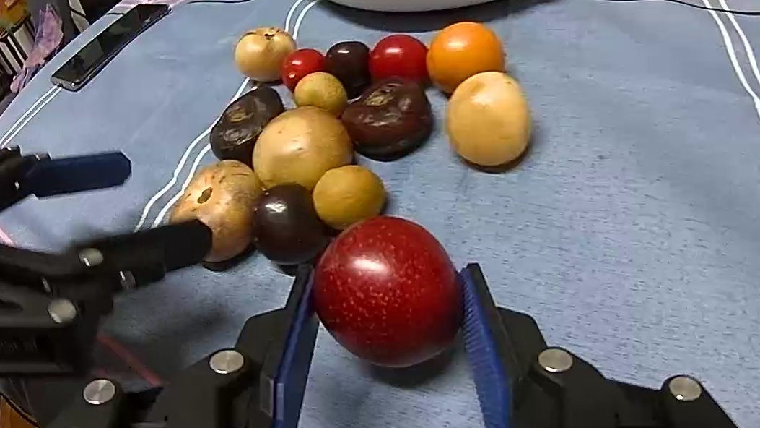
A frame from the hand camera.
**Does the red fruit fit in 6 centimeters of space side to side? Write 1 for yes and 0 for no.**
1

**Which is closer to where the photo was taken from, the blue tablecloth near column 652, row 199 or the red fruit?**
The red fruit

